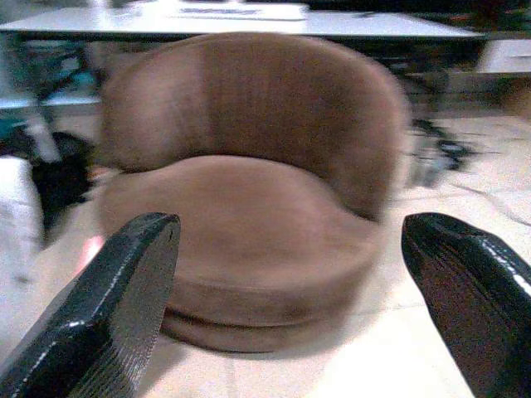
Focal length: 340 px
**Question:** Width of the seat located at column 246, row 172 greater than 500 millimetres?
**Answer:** yep

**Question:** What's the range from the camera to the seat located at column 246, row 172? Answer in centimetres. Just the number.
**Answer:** 97.8

